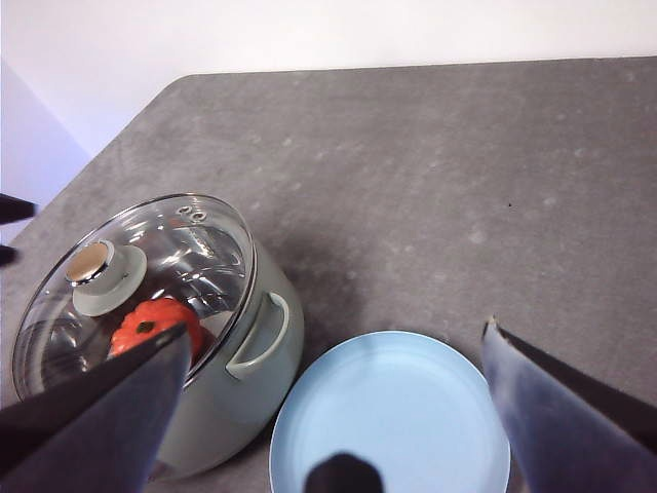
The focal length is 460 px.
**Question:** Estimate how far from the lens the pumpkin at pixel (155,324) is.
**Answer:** Approximately 43.5 cm

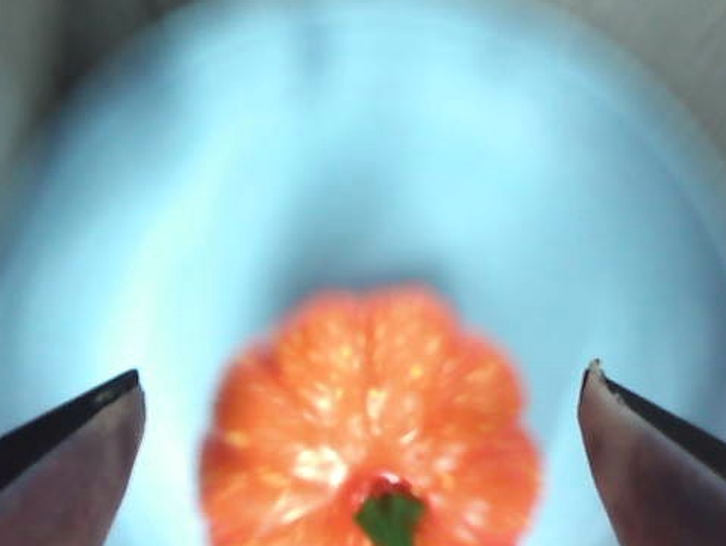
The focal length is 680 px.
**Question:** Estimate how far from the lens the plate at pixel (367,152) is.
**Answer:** Approximately 19.4 cm

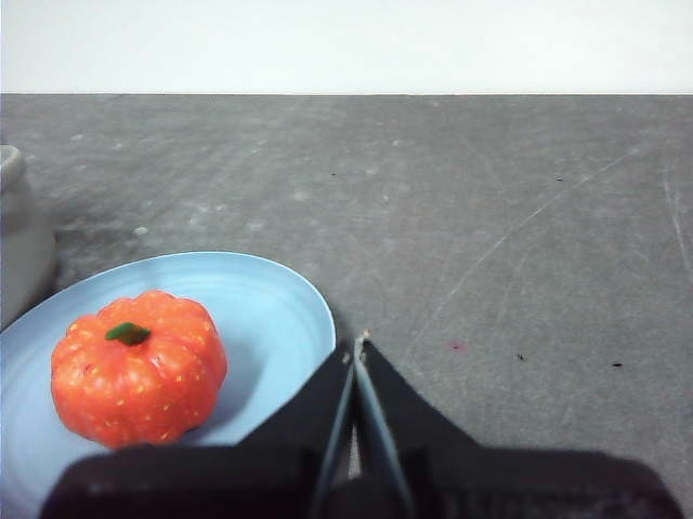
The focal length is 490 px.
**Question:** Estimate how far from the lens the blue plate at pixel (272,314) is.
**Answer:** Approximately 32.2 cm

